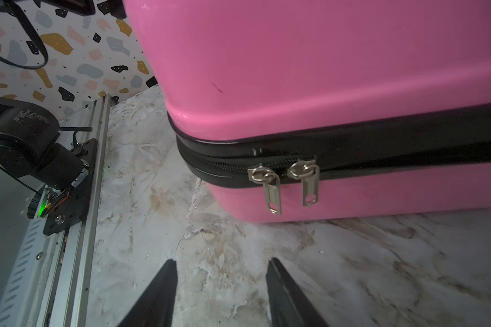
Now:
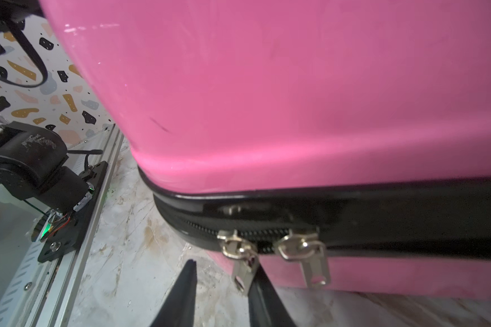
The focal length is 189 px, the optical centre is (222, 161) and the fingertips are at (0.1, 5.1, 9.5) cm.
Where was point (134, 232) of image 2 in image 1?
[139, 200]
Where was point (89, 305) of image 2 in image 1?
[108, 262]
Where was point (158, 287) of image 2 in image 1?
[171, 239]
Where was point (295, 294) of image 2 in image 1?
[286, 229]
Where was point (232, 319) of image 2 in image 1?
[238, 253]
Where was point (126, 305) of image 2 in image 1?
[144, 257]
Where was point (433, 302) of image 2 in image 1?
[380, 221]
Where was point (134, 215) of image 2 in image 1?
[136, 186]
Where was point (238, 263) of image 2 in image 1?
[264, 185]
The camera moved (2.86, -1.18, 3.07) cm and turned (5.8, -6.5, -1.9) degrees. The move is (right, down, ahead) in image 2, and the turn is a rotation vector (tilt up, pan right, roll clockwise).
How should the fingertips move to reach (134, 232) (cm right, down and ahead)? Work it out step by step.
Same point in image 1: (139, 200)
Lens distortion: small
Corrected for the turn = (139, 200) rotated by (-5.8, 6.5, 1.9) degrees = (160, 216)
Shift in x = 160 - 134 = 26 px
Pixels from centre = 160 - 222 = -62 px
Depth = (focal length * move right - pixels from centre * move ahead) / shift = (189 * 2.86 - (-62) * 3.07) / 26 = (540.54 - (-190.34)) / 26 = 730.88 / 26 = 28.1 cm
Right of the camera: about -13.2 cm
Down from the camera: about 9.8 cm
Offset = (right, down, depth) - fingertips = (-13.2, 9.8, 28.1) - (0.1, 5.1, 9.5) = (-13.3, 4.7, 18.6) cm
Between the fingers? no
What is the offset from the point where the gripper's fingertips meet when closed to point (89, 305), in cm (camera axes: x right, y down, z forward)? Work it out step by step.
Same point in image 1: (108, 262)
Lens distortion: small
Corrected for the turn = (108, 262) rotated by (-5.8, 6.5, 1.9) degrees = (126, 277)
Shift in x = 126 - 89 = 37 px
Pixels from centre = 126 - 222 = -96 px
Depth = (focal length * move right - pixels from centre * move ahead) / shift = (189 * 2.86 - (-96) * 3.07) / 37 = (540.54 - (-294.72)) / 37 = 835.26 / 37 = 22.6 cm
Right of the camera: about -16.0 cm
Down from the camera: about 16.1 cm
Offset = (right, down, depth) - fingertips = (-16.0, 16.1, 22.6) - (0.1, 5.1, 9.5) = (-16.1, 11.0, 13.1) cm
Between the fingers? no
